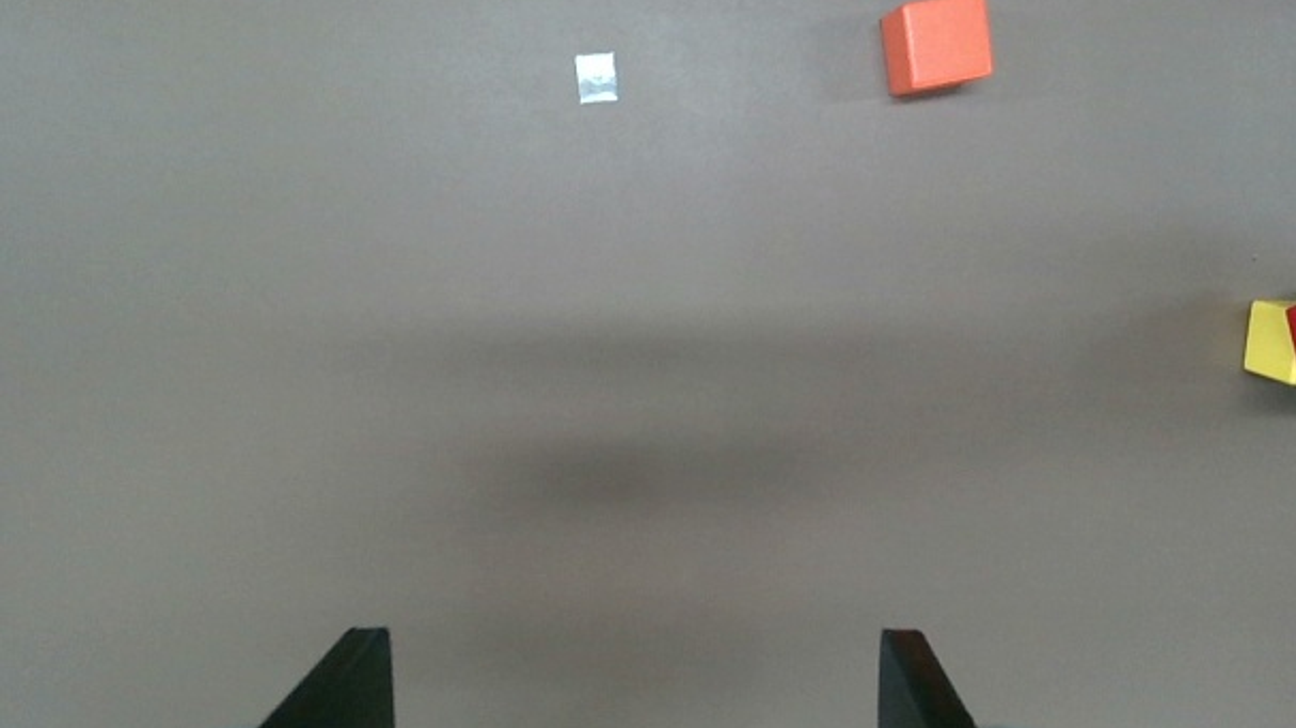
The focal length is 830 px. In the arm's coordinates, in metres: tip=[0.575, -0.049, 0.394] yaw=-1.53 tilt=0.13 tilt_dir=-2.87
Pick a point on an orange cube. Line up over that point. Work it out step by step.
Orange cube: at (936, 39)
Going straight down, the gripper lands at: (656, 299)
Offset right in the image ~ 0.171 m
Offset up in the image ~ 0.159 m
Image right, in the arm's axes = (cos(yaw), sin(yaw)) = (cos(-1.53), sin(-1.53)) = (0.041, -0.999)
Image up, in the arm's axes = (-sin(yaw), cos(yaw)) = (0.999, 0.041)
Move = offset right * image right + offset up * image up = 0.171 * (0.041, -0.999) + 0.159 * (0.999, 0.041) = (0.166, -0.164) m
New position = tip + move = (0.575, -0.049) + (0.166, -0.164) = (0.741, -0.213) m
Distance to move = sqrt(0.166**2 + (-0.164)**2) = 0.233 m
Already lined up (within 0.02 m)? 0.233 >= 0.02, so no
